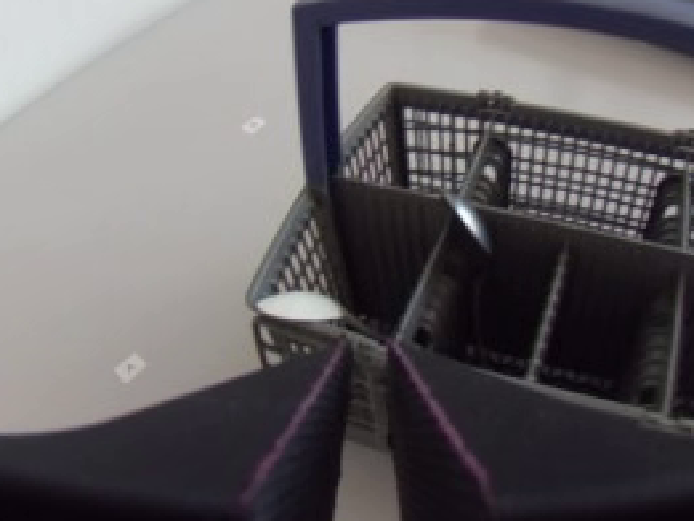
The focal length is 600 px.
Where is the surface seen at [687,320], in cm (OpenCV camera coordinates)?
(14.6, 2.9, 23.1)

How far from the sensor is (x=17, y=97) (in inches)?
22.76

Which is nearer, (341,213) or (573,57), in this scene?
(341,213)

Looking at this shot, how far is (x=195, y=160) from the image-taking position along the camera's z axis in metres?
0.47

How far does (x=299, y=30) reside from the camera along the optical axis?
0.20 meters

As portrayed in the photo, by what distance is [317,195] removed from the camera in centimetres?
26.3

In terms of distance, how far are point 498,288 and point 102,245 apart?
0.30 meters

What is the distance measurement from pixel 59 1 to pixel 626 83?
0.58 m

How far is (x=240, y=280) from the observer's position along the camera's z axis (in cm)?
38.8

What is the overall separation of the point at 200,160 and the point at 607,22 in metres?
0.38

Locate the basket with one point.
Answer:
(565, 176)

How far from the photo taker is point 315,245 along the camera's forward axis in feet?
0.89

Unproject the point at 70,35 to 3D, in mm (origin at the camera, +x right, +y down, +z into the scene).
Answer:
(-313, -244, 592)

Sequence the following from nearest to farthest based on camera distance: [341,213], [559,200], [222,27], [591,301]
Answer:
[591,301], [341,213], [559,200], [222,27]

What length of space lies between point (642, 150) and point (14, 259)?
445 mm

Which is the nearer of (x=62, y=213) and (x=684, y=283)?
(x=684, y=283)

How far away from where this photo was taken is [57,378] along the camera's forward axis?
0.36 m

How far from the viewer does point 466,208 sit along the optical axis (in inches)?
9.40
